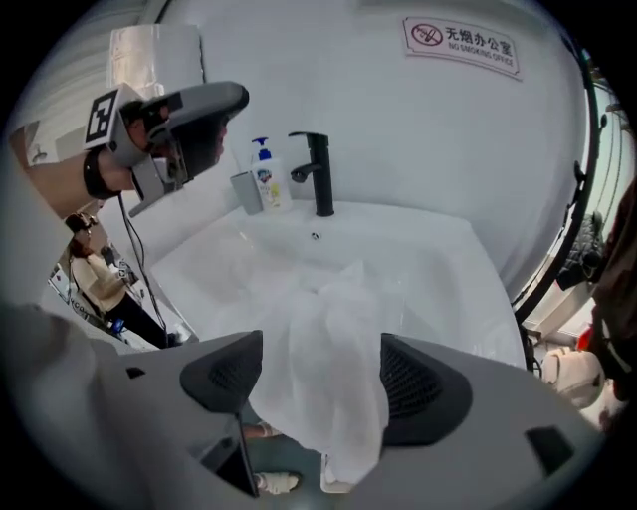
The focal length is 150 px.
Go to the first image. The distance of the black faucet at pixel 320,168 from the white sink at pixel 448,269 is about 0.29 m.
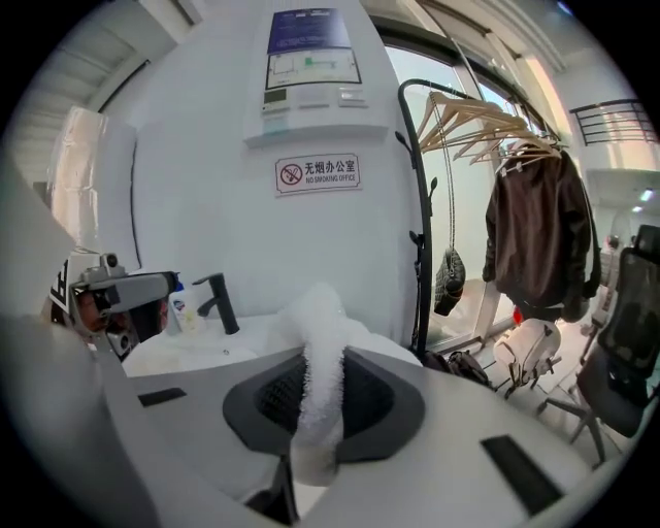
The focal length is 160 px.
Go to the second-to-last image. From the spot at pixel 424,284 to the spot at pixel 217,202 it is 0.63 m.
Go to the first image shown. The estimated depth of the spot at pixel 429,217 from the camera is 0.29 m.
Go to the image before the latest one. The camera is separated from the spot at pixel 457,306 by 0.15 m.
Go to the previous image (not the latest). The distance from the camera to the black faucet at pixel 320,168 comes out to 0.28 m.
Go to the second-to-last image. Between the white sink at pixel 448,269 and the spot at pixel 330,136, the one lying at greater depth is the spot at pixel 330,136.
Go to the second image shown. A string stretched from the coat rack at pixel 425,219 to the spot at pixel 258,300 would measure 0.56 m.
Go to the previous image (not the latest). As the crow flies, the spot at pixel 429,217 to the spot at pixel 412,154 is 0.14 m.
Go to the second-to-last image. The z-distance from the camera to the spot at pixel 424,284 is 0.18 m.
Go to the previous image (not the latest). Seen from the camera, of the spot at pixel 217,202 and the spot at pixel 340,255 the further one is the spot at pixel 217,202.
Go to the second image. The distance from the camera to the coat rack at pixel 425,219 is 0.38 m.
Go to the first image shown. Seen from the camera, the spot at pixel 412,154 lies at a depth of 0.26 m.
